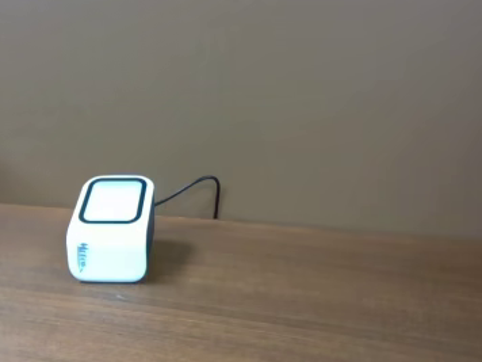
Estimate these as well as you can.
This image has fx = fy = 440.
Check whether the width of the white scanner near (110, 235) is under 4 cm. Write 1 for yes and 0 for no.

0

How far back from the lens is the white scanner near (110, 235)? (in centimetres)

I'd say 48 cm.

